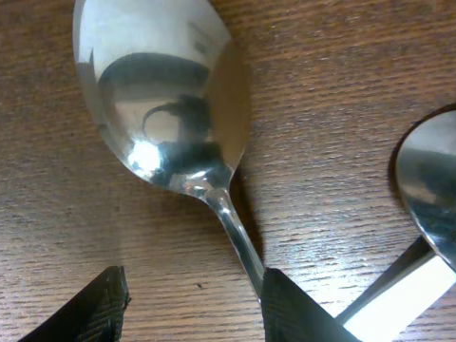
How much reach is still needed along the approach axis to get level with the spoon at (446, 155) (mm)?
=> 8 millimetres.
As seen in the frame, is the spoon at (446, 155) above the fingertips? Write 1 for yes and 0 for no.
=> 1.
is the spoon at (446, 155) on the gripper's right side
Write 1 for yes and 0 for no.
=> 1
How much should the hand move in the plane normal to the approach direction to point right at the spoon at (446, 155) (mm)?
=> Right: 72 millimetres, up: 39 millimetres.
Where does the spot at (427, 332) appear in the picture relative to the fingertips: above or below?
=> Below.
